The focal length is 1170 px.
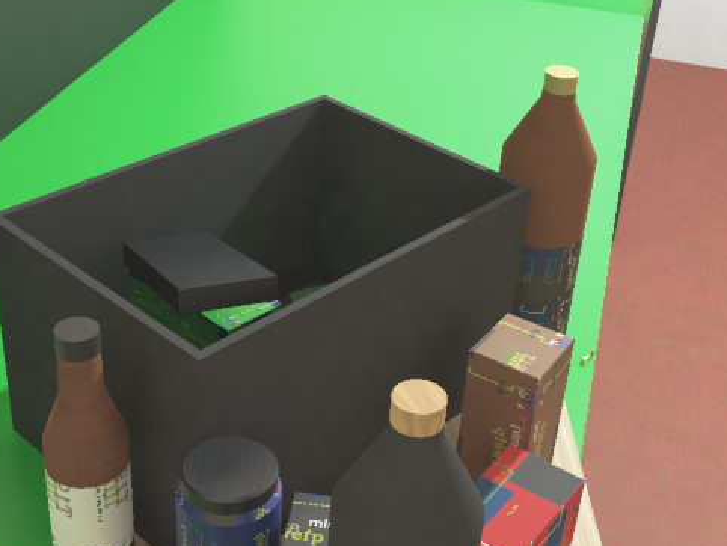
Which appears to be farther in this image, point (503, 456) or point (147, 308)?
point (147, 308)

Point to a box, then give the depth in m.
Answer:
[199, 273], 0.902 m

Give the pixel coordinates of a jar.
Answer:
(228, 528)

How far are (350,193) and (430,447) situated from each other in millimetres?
594

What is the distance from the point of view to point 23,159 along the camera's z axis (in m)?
1.49

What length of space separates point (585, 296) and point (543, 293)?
21.1cm

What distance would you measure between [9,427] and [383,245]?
1.305 feet

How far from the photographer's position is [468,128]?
1647 millimetres

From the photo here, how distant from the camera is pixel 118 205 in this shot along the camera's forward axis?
3.357 feet

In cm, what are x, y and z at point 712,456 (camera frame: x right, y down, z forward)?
(60.8, 31.9, 203.0)

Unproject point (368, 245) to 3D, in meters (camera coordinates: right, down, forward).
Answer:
(0.005, -0.029, 1.200)

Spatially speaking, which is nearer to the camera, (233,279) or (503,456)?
(233,279)

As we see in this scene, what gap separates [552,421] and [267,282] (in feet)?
0.96

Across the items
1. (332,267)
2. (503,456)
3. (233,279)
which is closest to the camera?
(233,279)

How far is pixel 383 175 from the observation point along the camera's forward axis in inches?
45.18

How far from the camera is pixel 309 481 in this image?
959mm

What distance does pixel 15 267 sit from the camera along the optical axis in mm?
932

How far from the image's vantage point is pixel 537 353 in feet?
3.15

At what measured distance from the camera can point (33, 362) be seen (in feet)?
3.19
